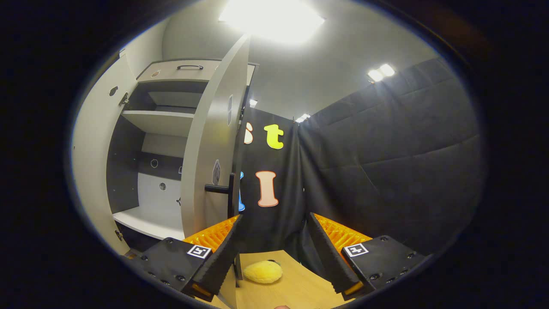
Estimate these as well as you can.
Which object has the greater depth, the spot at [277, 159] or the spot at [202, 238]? the spot at [277, 159]
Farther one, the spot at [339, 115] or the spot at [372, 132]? the spot at [339, 115]
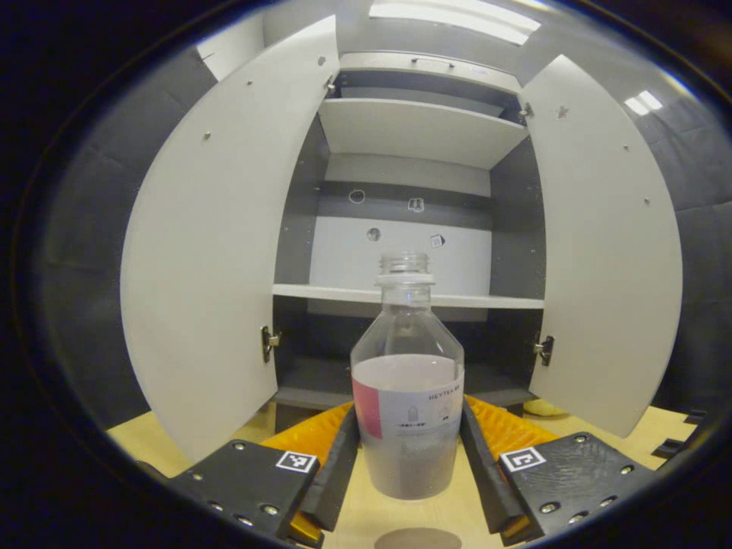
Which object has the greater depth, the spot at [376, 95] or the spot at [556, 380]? the spot at [376, 95]
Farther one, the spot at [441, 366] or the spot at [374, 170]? the spot at [374, 170]
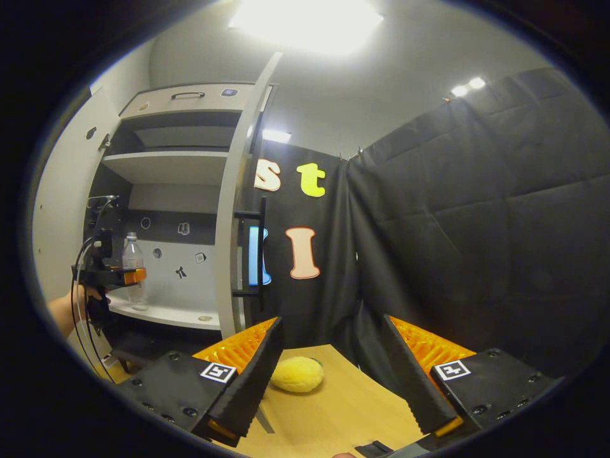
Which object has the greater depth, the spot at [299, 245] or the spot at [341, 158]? the spot at [341, 158]
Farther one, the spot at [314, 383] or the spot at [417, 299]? the spot at [417, 299]
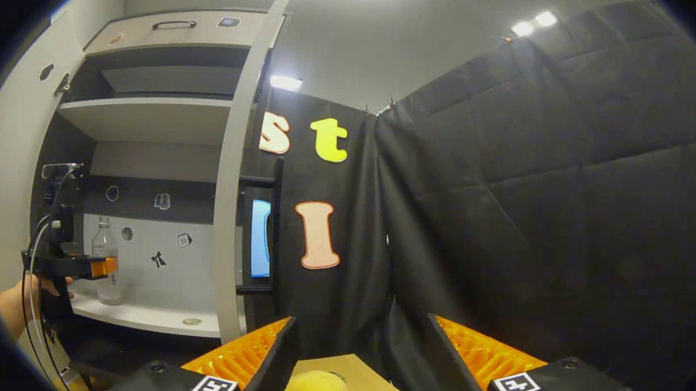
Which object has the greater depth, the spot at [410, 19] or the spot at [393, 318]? the spot at [410, 19]
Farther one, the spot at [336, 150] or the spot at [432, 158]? the spot at [336, 150]
